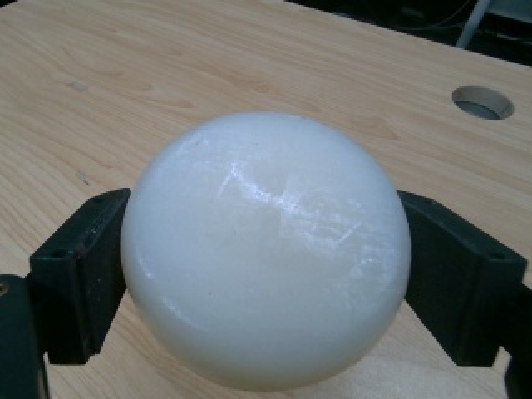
Quick one: depth of the white ball?
=> 7.4 cm
how wide the white ball is?
=> 6.3 cm
